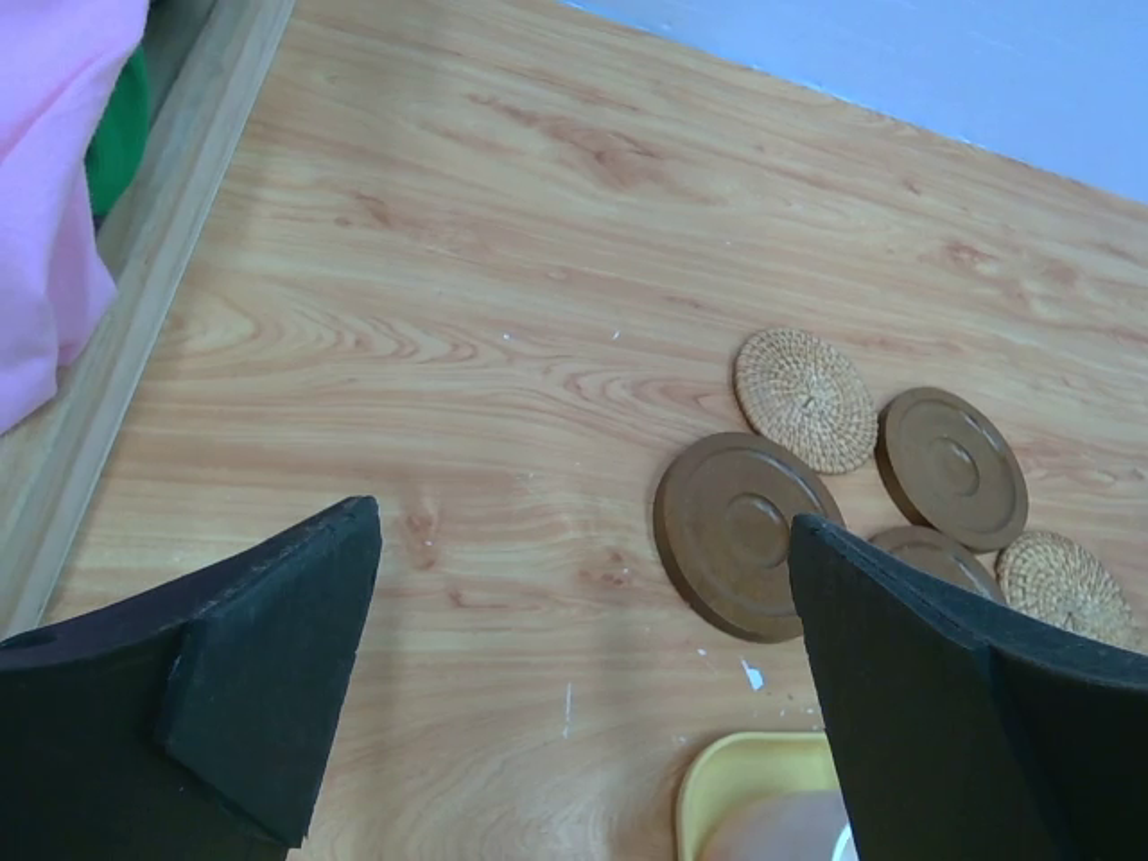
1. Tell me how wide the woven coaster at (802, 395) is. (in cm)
Somewhere near 10 cm.
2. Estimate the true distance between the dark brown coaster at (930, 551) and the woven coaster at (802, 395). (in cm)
Around 11 cm, point to point.
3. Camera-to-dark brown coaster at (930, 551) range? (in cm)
Looks like 39 cm.
